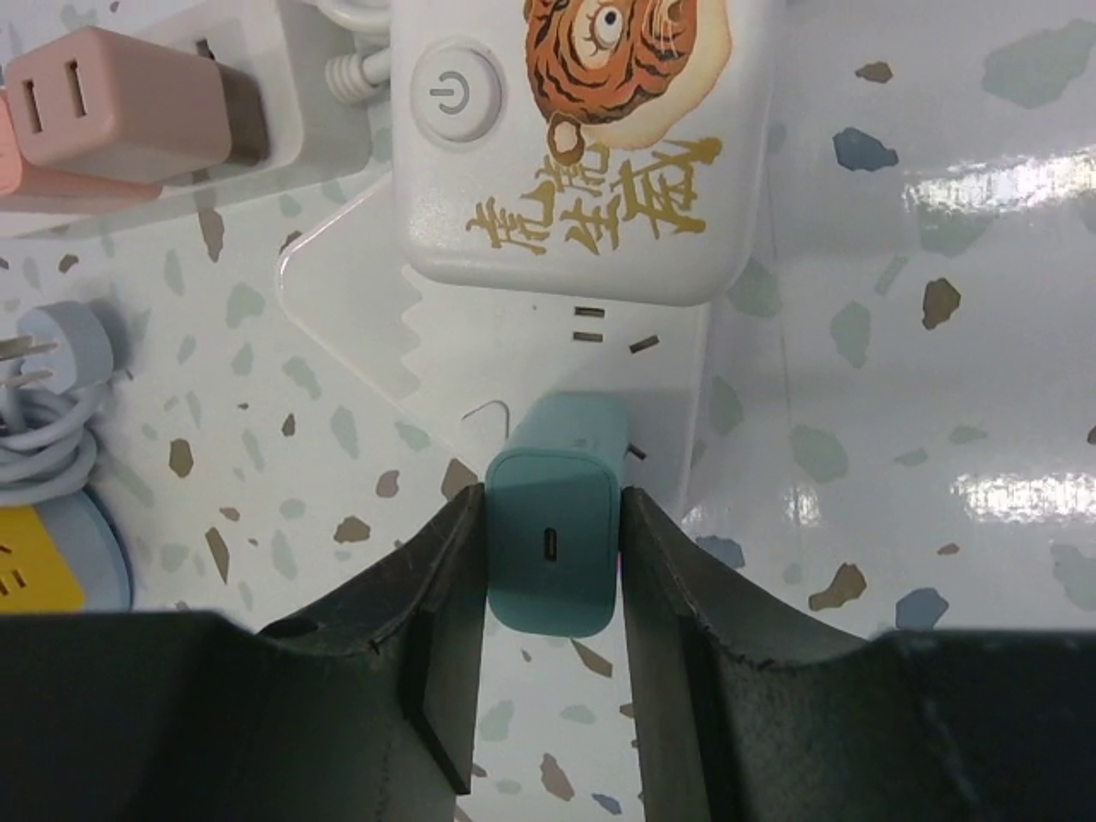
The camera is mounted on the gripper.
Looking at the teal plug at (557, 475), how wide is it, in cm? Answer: Around 2.6 cm.
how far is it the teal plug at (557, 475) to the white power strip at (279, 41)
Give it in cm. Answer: Around 14.9 cm.
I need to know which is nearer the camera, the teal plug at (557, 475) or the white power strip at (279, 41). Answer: The teal plug.
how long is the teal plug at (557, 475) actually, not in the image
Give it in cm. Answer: Around 5.4 cm.
